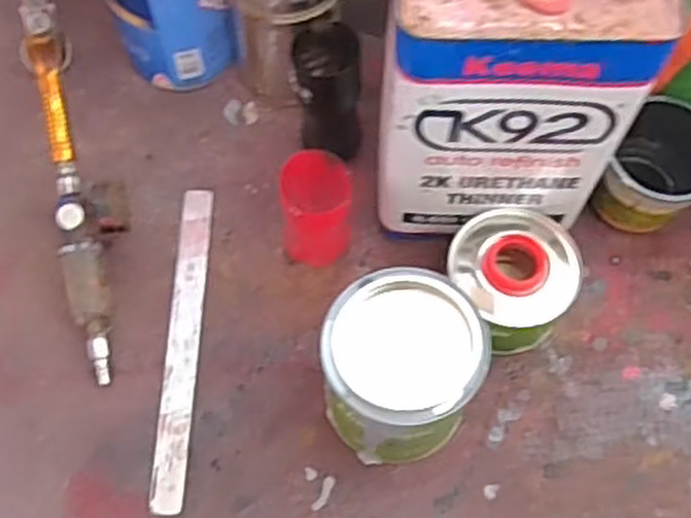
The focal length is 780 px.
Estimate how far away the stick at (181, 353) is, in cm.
65.2
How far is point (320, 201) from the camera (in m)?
0.606
